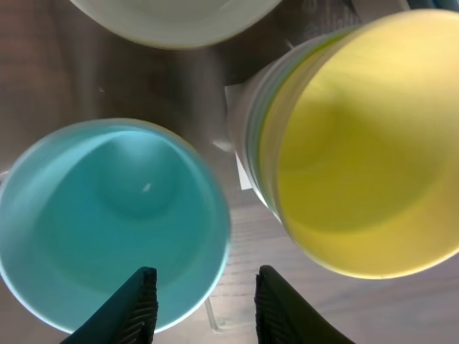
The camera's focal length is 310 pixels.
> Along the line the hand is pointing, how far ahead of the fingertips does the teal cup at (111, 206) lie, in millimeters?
Estimated 96 mm.
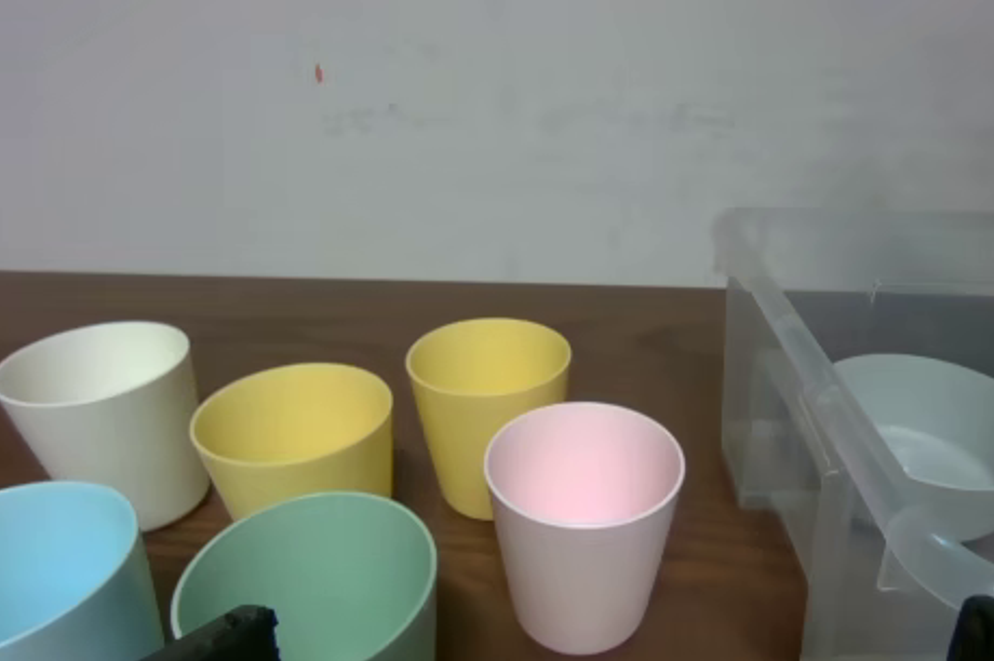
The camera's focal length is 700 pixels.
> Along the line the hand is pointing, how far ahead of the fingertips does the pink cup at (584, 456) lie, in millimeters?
Estimated 189 mm.
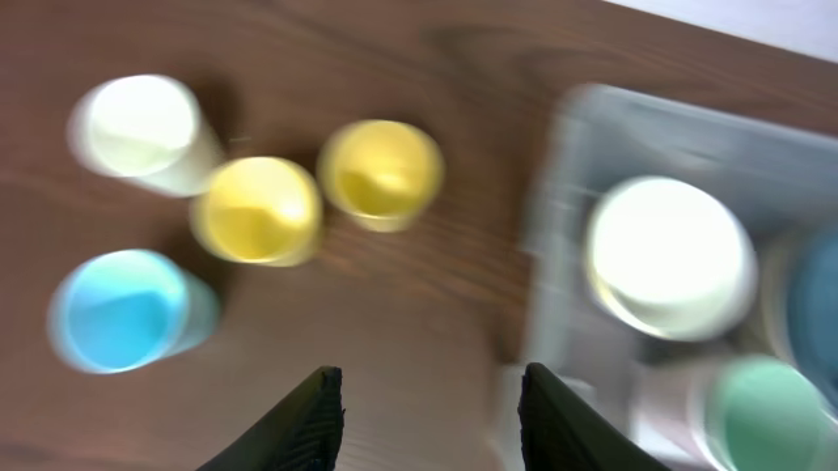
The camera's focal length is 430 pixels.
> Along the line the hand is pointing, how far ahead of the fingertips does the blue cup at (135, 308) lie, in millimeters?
Estimated 199 mm.
